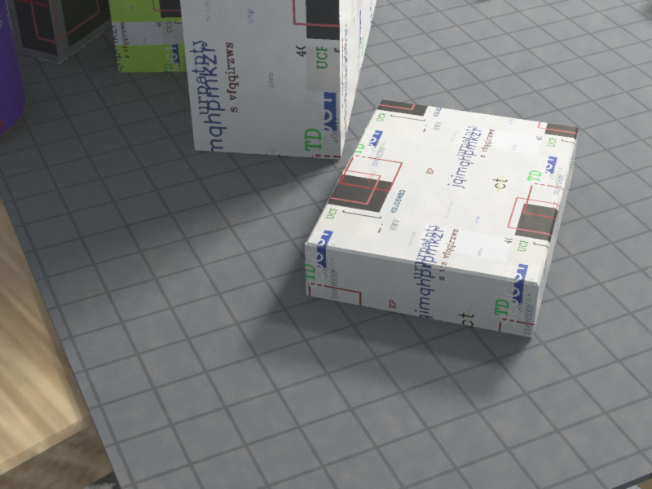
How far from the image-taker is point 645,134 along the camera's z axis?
1.493 feet

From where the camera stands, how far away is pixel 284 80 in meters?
0.425

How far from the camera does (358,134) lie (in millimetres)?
458

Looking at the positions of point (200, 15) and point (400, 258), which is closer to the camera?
point (400, 258)

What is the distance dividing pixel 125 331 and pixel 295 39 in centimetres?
12.3

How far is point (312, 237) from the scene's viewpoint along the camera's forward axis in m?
0.368

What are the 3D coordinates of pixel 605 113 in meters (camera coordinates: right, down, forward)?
(0.113, -0.053, 0.468)

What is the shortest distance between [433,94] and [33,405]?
219 mm

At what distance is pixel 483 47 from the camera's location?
0.514 m

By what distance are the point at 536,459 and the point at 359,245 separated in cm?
8.7

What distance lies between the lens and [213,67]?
16.76 inches

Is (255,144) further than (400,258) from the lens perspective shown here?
Yes

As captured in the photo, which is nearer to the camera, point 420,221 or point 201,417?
point 201,417

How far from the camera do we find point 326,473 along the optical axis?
1.049 feet

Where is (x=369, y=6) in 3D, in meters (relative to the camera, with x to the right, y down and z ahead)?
(0.019, -0.106, 0.517)

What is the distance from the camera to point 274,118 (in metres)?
0.436

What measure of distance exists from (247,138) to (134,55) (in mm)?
83
